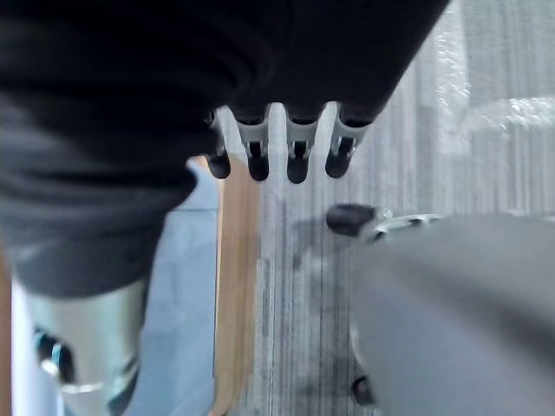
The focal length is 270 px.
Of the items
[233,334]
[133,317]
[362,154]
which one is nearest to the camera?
[133,317]

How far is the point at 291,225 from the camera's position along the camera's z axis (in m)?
0.651

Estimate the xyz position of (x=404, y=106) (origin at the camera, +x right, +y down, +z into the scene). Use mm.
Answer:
(286, -235, 560)

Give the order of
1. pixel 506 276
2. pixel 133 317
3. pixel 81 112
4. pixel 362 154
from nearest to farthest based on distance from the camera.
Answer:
pixel 81 112 → pixel 133 317 → pixel 506 276 → pixel 362 154

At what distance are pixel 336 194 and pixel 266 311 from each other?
30.7 cm

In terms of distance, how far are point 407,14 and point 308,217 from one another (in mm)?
574

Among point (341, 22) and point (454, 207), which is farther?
point (454, 207)

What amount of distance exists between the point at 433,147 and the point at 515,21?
0.256m

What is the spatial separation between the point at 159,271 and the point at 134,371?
19.4 centimetres

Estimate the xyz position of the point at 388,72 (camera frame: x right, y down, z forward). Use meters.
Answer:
(0.038, -0.046, 0.085)

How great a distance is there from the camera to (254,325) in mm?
577

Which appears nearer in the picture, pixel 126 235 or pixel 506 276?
pixel 126 235

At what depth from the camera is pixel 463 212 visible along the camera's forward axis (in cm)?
52.8

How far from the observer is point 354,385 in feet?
1.961

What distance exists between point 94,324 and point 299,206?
56.9cm

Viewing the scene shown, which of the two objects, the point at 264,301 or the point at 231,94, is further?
the point at 264,301

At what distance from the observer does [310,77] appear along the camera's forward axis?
0.081 m

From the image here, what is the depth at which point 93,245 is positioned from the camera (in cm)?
7.6

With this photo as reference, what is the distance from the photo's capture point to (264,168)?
0.628 feet

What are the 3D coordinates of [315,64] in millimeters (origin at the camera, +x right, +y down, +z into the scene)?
(14, -44, 76)

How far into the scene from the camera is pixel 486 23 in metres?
0.500

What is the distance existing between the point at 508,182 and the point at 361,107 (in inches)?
22.41

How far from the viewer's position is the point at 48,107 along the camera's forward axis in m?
0.056
